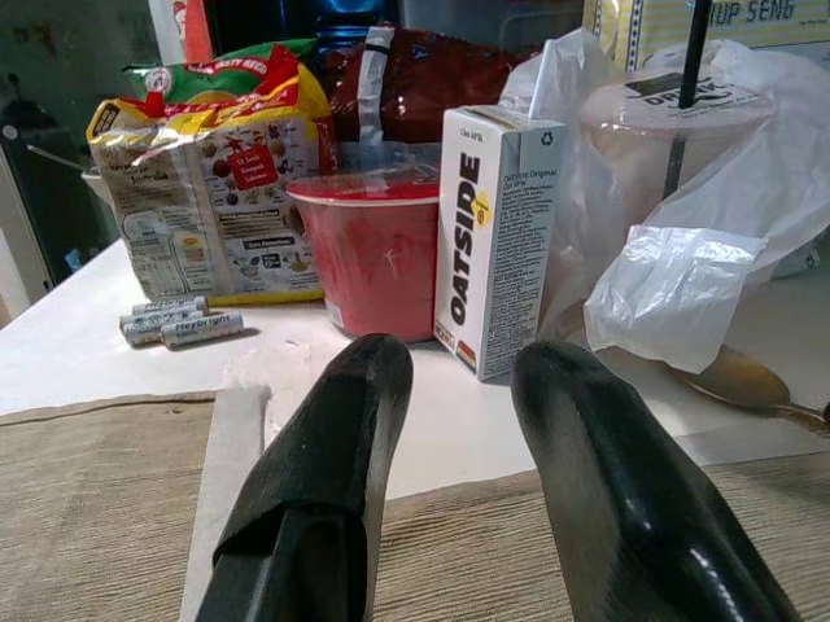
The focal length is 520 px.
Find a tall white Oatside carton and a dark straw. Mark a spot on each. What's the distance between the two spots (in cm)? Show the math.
Tall white Oatside carton: at (497, 233), depth: about 22.3 cm
Dark straw: at (694, 53), depth: about 21.1 cm
Difference across the image: about 10.7 cm
Depth difference = 22.3 - 21.1 = 1.2 cm
Distance = sqrt(difference across the image^2 + depth difference^2) = sqrt(10.7^2 + 1.2^2) = 10.8 cm
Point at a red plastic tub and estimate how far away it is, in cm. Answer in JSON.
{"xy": [376, 267], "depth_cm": 28.1}
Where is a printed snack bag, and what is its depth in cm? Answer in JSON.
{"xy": [214, 196], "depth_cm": 34.0}
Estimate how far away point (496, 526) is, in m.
0.175
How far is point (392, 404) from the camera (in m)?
0.087
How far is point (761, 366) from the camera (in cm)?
25.2
